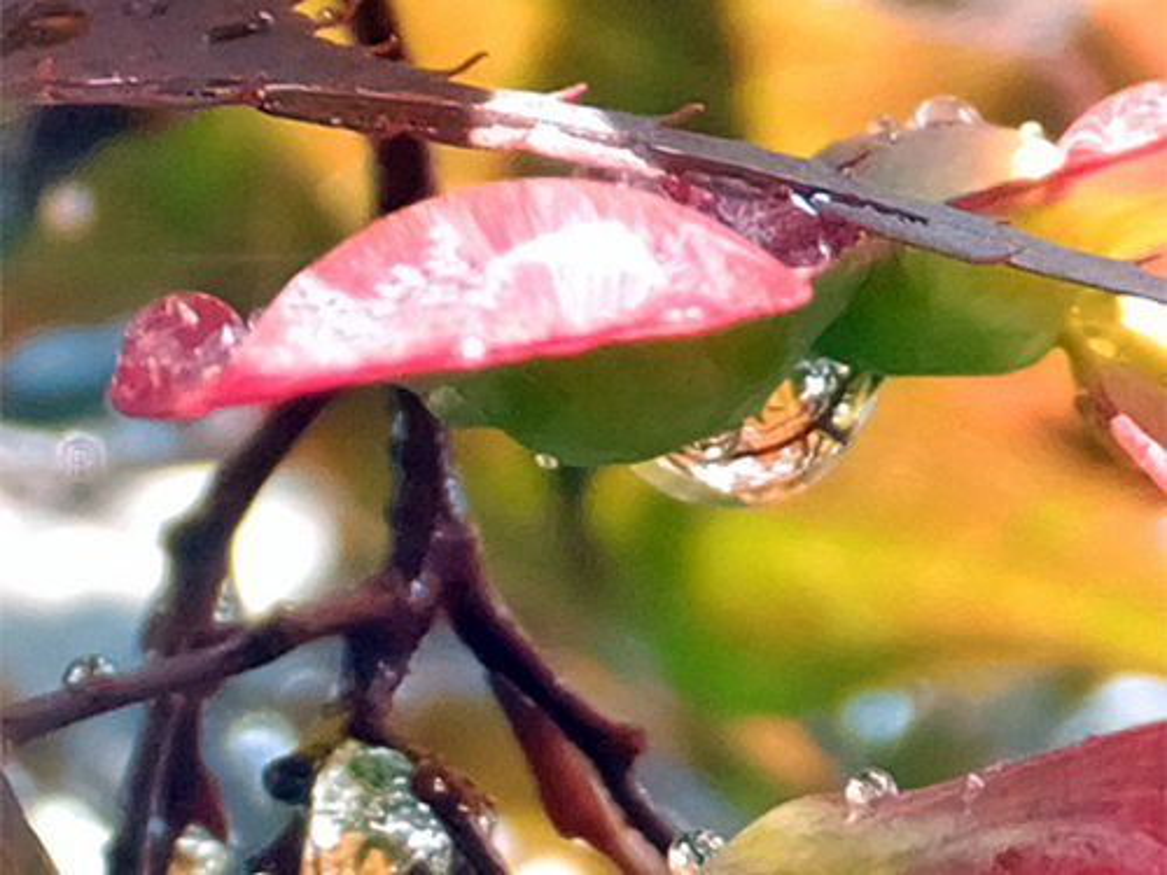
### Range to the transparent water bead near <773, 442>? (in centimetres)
about 4 centimetres

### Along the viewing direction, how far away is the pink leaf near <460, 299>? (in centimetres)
about 3 centimetres

